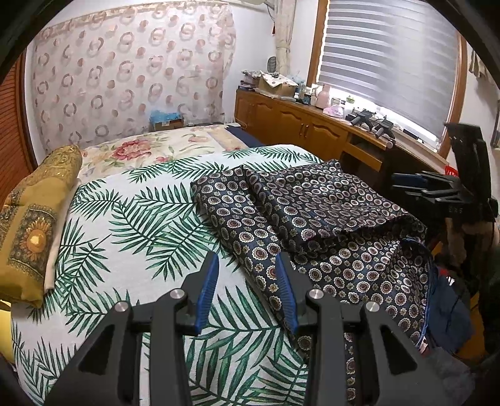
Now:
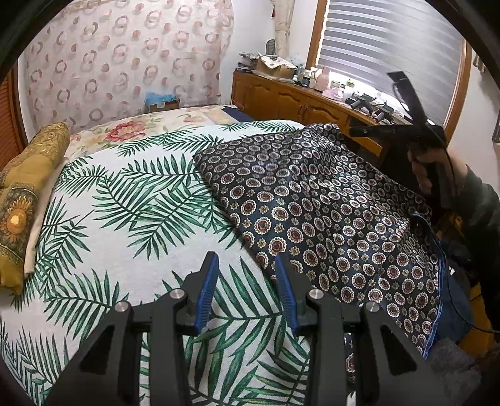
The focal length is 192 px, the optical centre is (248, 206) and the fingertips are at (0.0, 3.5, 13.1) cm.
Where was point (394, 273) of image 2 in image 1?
[387, 288]
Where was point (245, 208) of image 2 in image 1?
[243, 236]
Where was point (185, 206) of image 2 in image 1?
[196, 233]
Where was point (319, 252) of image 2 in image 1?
[312, 276]
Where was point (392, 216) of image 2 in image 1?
[382, 240]
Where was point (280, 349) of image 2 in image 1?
[279, 355]
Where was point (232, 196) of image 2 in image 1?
[229, 226]
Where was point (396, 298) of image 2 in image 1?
[388, 311]
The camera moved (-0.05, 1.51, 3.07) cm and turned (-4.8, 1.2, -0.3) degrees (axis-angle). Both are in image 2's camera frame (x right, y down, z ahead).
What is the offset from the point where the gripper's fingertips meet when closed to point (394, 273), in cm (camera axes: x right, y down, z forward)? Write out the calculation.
Match in image 1: (387, 288)
Lens distortion: too large to triangulate
Depth by eye ≈ 15.2 cm
Right of the camera ≈ 15.7 cm
Down from the camera ≈ 7.1 cm
Offset = (right, down, depth) - fingertips = (15.7, 7.1, 15.2) - (0.0, 3.5, 13.1) = (15.7, 3.6, 2.1) cm
Would closing now pinch that exact spot? no
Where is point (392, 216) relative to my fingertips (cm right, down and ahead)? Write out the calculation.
Match in image 1: (382, 240)
Lens distortion: too large to triangulate
Depth by eye ≈ 22.7 cm
Right of the camera ≈ 21.4 cm
Down from the camera ≈ 1.4 cm
Offset = (right, down, depth) - fingertips = (21.4, 1.4, 22.7) - (0.0, 3.5, 13.1) = (21.4, -2.1, 9.6) cm
Would closing now pinch that exact spot? no
